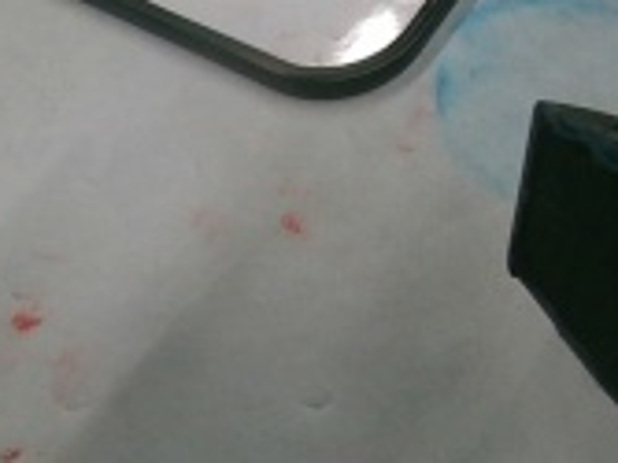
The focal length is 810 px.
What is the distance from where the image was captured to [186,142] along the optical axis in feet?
0.459

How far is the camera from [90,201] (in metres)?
0.135

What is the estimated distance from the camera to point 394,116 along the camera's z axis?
0.462 feet

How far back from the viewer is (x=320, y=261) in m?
0.128

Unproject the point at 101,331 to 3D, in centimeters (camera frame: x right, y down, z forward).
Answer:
(-3.3, 1.6, 12.3)

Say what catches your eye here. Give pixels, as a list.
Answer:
- faint blue ring (605, 79)

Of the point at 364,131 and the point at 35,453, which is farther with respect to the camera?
the point at 364,131

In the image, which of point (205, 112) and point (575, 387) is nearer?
point (575, 387)

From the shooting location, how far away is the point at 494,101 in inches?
5.56

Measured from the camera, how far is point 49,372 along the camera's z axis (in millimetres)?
120

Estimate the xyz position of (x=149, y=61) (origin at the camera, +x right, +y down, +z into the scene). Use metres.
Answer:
(-0.030, -0.032, 0.149)

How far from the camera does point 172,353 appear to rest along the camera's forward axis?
0.398ft

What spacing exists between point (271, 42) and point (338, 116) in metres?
0.019

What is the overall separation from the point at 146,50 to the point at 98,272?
47 millimetres

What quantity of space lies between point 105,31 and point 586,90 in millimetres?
88

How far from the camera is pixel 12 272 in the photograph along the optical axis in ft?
0.422
